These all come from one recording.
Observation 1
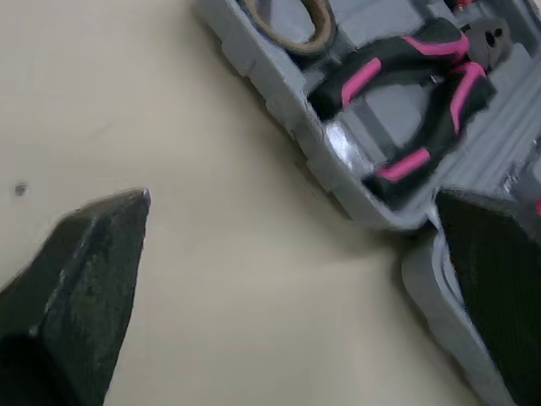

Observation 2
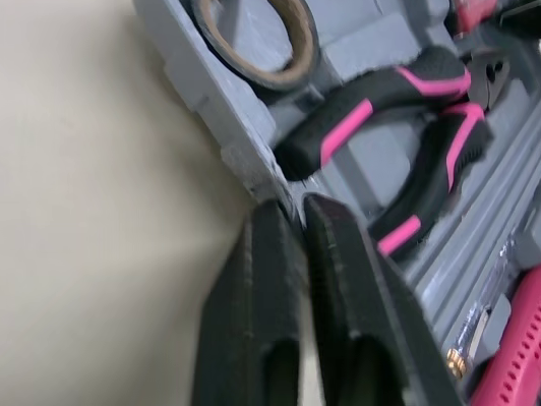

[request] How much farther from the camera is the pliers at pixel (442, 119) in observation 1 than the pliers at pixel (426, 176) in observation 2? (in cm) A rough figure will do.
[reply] 3 centimeters
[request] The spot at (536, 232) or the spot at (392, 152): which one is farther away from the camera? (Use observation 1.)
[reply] The spot at (392, 152)
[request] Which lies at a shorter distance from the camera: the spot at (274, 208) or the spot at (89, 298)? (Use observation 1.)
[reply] The spot at (89, 298)
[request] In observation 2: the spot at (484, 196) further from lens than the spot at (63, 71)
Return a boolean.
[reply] True
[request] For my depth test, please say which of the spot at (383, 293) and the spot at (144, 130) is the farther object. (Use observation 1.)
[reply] The spot at (383, 293)
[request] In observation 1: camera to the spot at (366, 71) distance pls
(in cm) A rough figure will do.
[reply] Roughly 15 centimeters
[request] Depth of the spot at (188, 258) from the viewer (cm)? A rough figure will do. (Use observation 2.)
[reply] Roughly 10 centimeters
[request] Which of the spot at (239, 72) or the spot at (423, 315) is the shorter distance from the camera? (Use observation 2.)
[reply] The spot at (423, 315)
